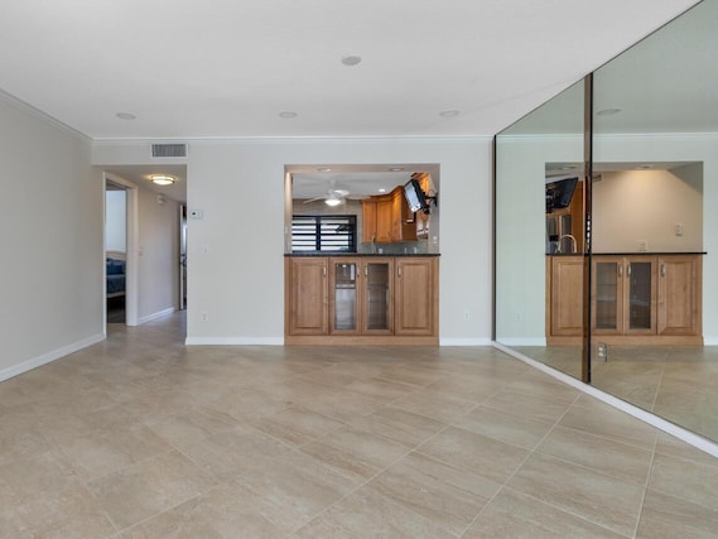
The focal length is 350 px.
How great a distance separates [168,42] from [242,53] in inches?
17.8

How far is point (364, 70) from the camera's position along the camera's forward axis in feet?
8.32

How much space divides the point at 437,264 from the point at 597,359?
5.71 feet

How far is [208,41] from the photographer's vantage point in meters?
2.14

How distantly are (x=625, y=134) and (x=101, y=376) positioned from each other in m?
5.61

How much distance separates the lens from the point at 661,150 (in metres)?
3.86

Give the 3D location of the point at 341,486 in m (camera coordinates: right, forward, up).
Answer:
(-0.08, 1.49, -0.93)

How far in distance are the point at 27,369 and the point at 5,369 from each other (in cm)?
22

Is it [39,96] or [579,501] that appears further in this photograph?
[39,96]

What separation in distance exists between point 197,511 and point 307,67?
267 cm

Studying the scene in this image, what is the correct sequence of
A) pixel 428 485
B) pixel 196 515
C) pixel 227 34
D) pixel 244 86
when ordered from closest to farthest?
pixel 196 515, pixel 428 485, pixel 227 34, pixel 244 86

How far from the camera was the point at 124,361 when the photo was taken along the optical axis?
327 centimetres

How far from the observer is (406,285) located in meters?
4.06

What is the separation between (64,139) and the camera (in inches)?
135

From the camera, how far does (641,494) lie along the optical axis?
1512mm

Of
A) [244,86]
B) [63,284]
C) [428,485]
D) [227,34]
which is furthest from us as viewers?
[63,284]

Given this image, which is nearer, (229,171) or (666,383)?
(666,383)

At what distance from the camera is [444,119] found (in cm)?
351

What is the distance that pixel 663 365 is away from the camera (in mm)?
3197

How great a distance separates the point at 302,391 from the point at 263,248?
1.95 meters

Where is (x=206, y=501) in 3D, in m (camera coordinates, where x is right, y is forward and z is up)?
(-0.62, 1.36, -0.93)

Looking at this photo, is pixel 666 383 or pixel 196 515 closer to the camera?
pixel 196 515

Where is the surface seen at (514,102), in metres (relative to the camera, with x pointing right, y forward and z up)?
(1.38, 3.18, 1.49)
